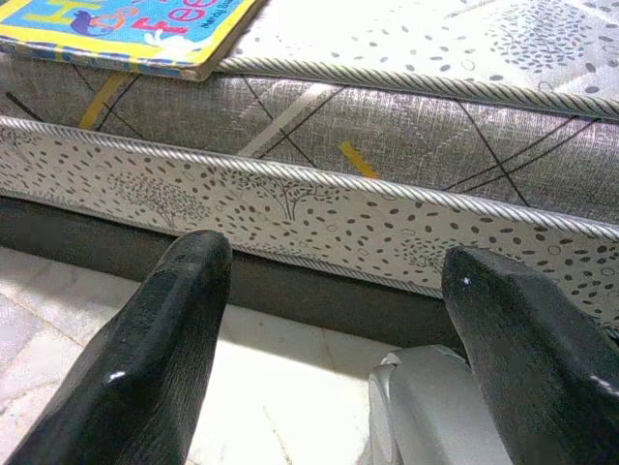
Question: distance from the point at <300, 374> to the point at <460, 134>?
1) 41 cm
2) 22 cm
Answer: 1

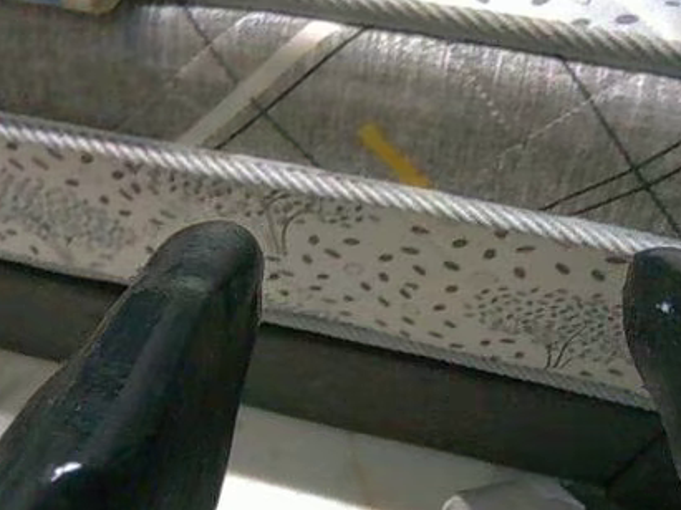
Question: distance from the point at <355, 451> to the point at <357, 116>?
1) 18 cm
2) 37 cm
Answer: 2

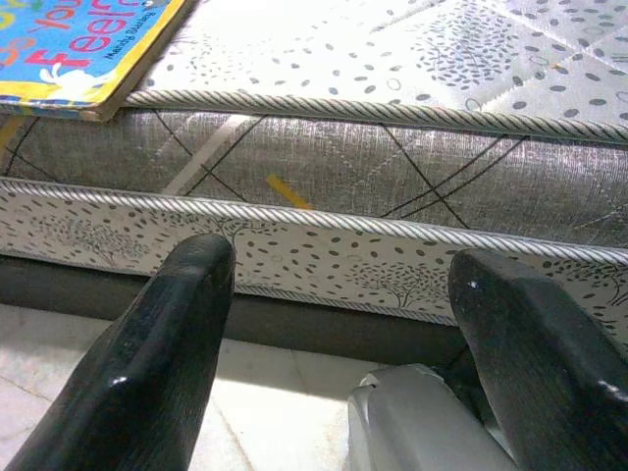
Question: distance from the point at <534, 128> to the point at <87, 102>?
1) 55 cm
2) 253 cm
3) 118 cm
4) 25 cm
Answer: 4

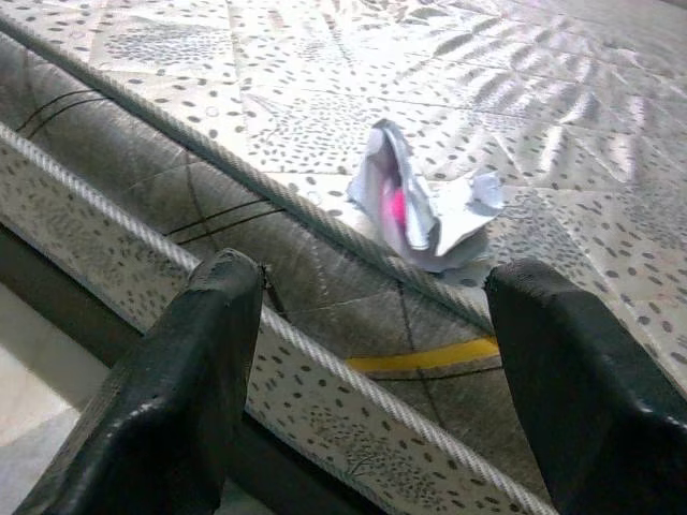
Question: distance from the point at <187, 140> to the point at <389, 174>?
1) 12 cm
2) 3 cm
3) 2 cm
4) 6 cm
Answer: 1

